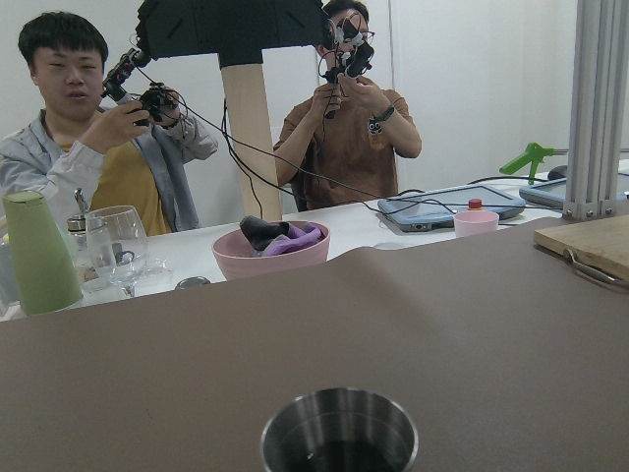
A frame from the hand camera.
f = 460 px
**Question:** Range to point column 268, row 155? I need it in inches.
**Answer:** It's about 44.4 in away.

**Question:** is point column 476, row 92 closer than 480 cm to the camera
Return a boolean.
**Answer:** true

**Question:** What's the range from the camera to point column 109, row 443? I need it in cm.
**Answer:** Its depth is about 31.4 cm.

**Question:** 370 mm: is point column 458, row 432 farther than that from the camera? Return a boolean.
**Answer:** false

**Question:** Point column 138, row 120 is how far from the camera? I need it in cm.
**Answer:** Roughly 105.3 cm.

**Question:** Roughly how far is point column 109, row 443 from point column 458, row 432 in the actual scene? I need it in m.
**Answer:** About 0.235 m, straight-line.

